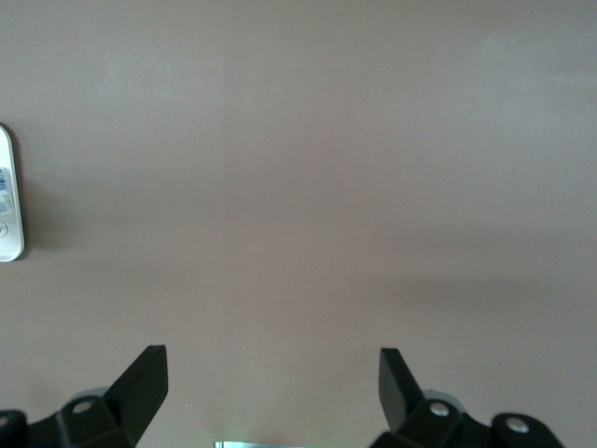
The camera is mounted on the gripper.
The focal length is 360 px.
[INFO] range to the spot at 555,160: 50.7 cm
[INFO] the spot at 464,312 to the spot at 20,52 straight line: 76.1 cm
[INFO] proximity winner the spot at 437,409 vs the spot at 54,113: the spot at 437,409
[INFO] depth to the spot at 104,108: 52.1 cm
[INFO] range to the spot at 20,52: 50.9 cm
